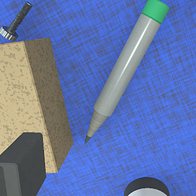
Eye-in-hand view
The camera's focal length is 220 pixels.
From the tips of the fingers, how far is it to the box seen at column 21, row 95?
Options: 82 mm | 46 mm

82 mm

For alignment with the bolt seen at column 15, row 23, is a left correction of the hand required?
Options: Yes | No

Yes

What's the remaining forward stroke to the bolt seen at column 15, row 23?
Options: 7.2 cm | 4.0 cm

7.2 cm

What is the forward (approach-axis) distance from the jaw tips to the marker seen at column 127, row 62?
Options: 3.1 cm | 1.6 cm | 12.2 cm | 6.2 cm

6.2 cm

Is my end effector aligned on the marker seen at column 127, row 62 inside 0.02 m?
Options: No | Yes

No

